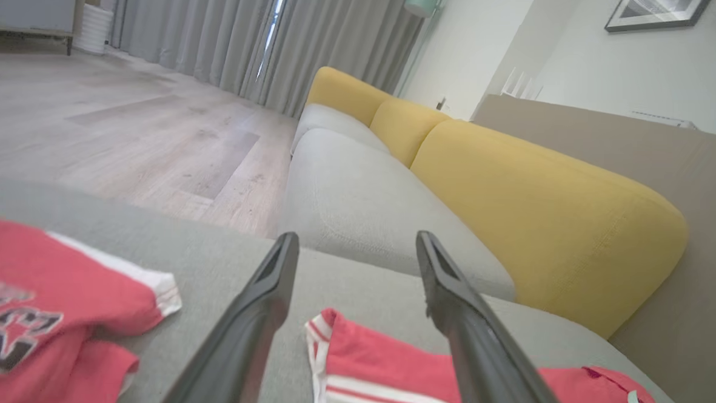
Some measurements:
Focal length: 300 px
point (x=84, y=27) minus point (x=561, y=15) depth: 1.6 ft
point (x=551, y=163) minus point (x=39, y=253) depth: 2.2 ft
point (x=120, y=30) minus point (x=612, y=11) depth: 4.5 ft
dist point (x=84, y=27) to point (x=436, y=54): 9.2 ft
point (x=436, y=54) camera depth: 8.8 ft
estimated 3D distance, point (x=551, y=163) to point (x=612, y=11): 4.2 ft
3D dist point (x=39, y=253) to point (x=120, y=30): 12.5 ft
